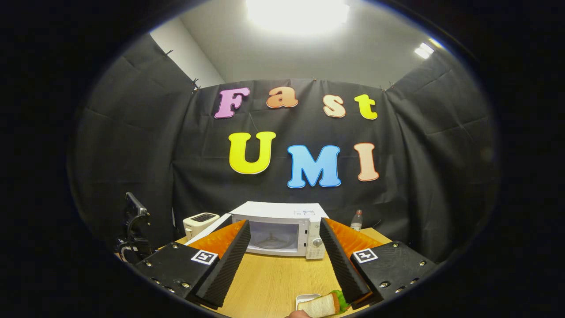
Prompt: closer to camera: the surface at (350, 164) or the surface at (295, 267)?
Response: The surface at (295, 267)

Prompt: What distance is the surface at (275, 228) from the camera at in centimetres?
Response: 56.4 centimeters

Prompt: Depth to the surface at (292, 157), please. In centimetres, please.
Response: 88.8 centimeters

